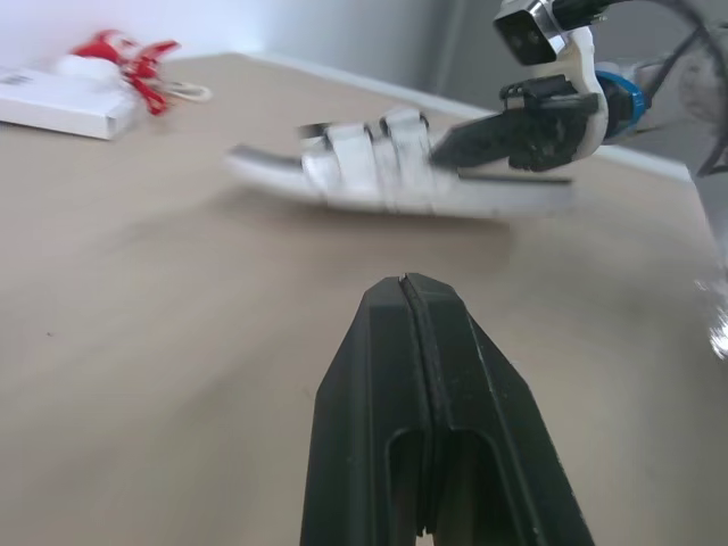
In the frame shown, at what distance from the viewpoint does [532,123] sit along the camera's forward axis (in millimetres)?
280

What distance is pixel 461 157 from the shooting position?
29.2 centimetres

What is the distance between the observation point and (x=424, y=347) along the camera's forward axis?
0.218ft

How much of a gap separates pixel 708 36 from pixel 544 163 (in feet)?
0.510

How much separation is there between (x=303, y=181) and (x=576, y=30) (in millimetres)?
196

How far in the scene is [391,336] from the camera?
68 millimetres

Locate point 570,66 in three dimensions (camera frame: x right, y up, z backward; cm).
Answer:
(13.2, 13.2, -28.2)

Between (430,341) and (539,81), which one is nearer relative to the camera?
(430,341)

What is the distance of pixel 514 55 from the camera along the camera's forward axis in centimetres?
30.4

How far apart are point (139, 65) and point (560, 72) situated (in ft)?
1.554

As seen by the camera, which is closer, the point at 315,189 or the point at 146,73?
the point at 315,189

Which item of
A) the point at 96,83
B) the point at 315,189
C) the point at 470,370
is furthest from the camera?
the point at 96,83

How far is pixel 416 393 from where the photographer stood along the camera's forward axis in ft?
0.198

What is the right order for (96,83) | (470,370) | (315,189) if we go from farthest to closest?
(96,83), (315,189), (470,370)

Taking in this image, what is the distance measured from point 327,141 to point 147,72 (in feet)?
1.254

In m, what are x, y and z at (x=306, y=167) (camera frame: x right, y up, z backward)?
(-0.035, 0.063, -0.270)

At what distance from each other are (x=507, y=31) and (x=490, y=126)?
68 millimetres

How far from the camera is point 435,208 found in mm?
304

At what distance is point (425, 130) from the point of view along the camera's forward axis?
28.9cm

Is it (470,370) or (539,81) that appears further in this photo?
(539,81)

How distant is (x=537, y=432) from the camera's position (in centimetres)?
5.8

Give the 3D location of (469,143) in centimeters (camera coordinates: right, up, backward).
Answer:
(6.8, 8.3, -28.9)

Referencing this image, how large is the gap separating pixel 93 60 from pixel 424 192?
46.9 centimetres
